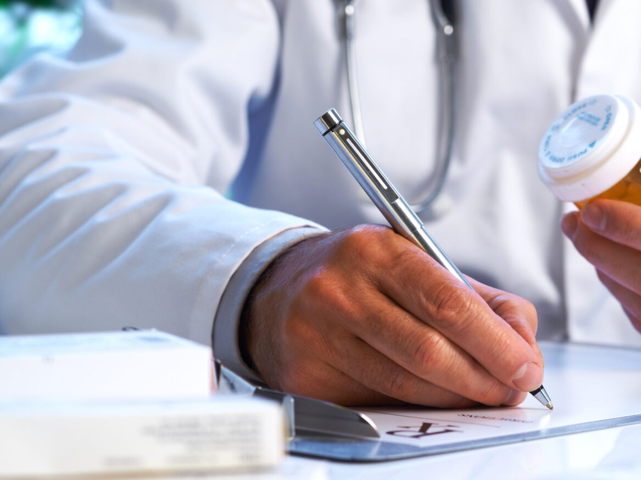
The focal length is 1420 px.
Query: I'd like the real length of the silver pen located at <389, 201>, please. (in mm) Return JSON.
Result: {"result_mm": 146}
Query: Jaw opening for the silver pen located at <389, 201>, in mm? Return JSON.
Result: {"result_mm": 10}
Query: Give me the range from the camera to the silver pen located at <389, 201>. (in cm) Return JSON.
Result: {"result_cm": 55.9}
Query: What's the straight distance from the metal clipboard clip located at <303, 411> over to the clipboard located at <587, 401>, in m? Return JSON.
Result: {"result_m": 0.127}
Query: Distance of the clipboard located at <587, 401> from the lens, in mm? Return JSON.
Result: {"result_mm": 579}
